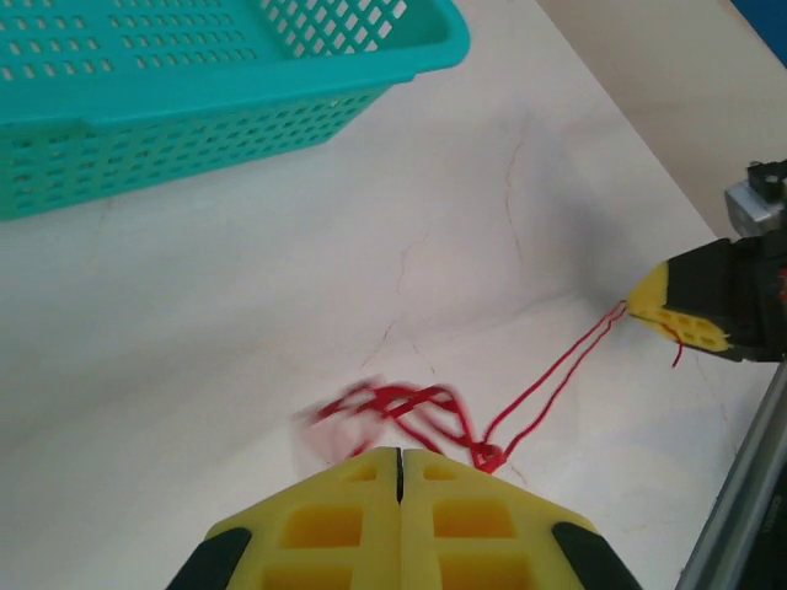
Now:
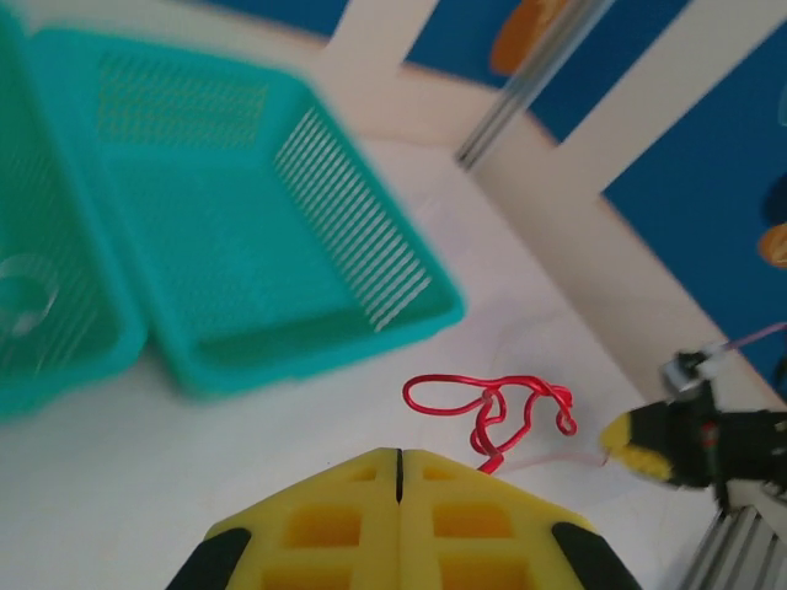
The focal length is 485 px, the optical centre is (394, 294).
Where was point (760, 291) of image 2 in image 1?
out of view
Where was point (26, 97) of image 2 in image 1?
out of view
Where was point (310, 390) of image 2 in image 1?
[221, 197]
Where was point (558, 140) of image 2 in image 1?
out of view
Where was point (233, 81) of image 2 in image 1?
out of view
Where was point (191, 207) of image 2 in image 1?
out of view
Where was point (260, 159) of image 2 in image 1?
out of view
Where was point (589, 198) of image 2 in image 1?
out of view
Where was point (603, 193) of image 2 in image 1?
out of view
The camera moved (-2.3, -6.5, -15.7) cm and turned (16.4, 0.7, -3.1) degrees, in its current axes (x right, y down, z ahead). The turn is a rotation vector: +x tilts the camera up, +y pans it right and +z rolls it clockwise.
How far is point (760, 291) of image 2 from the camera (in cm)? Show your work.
Same point in image 1: out of view, so can't triangulate
Depth ≈ 65.1 cm
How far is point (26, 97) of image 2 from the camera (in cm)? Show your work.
Same point in image 1: out of view, so can't triangulate
Depth ≈ 33.2 cm
